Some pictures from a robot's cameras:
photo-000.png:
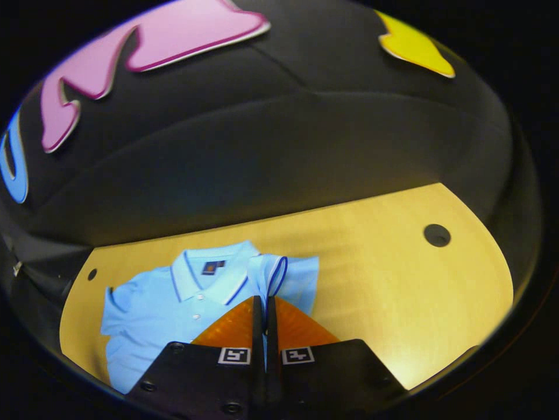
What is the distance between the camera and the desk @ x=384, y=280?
I'd say 185mm.

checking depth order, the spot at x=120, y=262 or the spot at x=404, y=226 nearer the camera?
Looks like the spot at x=404, y=226.

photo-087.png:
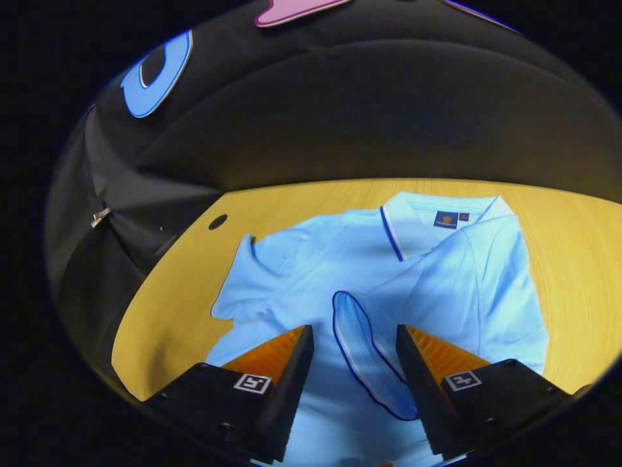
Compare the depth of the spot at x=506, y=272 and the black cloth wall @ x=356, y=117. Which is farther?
The black cloth wall @ x=356, y=117 is the more distant one.

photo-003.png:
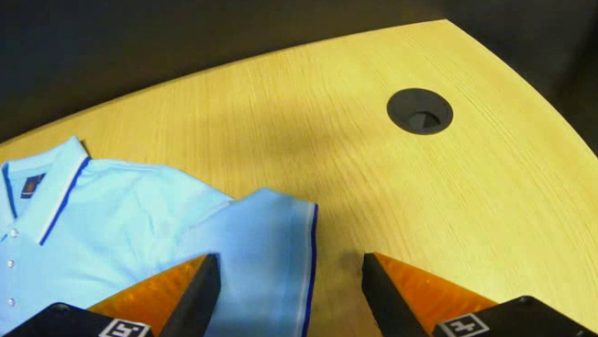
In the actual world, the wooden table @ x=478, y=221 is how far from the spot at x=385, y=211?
Just about 63mm.

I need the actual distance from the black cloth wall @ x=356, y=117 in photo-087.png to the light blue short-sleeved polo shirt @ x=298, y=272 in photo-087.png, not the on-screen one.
They're about 222mm apart.

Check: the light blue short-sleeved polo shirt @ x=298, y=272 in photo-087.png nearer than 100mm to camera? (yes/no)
No.

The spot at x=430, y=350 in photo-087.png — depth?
The camera is 83mm from the spot at x=430, y=350 in photo-087.png.

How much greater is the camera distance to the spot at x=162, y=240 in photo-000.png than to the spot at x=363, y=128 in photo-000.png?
133mm behind.

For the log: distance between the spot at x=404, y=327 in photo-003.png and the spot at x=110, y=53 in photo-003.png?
Just about 298mm.

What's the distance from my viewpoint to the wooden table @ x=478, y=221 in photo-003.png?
About 160mm.

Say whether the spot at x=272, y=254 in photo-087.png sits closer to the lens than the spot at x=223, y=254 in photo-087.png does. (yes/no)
Yes.

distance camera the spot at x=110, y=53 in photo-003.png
Approximately 205mm.

